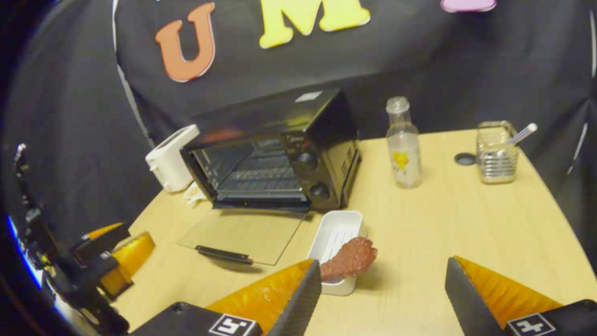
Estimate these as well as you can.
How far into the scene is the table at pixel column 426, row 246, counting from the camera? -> Approx. 0.328 m
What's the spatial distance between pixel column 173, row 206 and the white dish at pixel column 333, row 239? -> Approx. 0.613 m
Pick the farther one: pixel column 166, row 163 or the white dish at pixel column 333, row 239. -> Pixel column 166, row 163
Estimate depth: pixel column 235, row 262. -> Approx. 0.409 m
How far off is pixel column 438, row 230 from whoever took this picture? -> Approx. 0.344 m
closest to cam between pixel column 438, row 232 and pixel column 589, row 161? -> Pixel column 438, row 232
